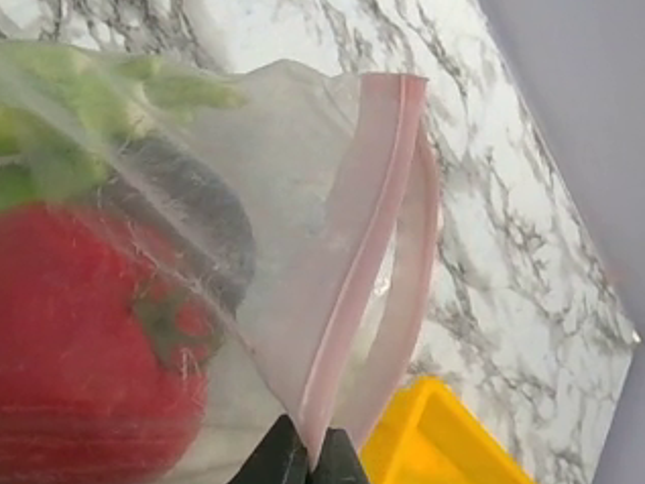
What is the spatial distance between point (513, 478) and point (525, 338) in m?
0.17

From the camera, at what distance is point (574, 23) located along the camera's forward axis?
0.75 metres

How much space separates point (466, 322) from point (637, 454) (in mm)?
421

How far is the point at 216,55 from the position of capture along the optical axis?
529mm

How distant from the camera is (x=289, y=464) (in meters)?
0.11

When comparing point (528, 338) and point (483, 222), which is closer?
point (483, 222)

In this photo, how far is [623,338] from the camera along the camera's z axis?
3.441 ft

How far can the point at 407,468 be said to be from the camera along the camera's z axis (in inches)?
26.80

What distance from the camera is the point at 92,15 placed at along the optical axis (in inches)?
18.19

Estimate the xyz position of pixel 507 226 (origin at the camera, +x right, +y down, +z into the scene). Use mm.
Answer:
(188, -14, 810)

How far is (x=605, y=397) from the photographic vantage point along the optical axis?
1007 mm

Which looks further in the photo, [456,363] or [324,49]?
[456,363]

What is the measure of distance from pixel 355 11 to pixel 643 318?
2.155 ft

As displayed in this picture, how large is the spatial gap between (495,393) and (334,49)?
0.39m

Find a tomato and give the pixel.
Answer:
(43, 375)

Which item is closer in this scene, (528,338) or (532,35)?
(532,35)

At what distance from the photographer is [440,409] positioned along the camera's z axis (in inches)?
25.00

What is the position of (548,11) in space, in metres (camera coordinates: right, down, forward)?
(0.207, -0.209, 0.752)
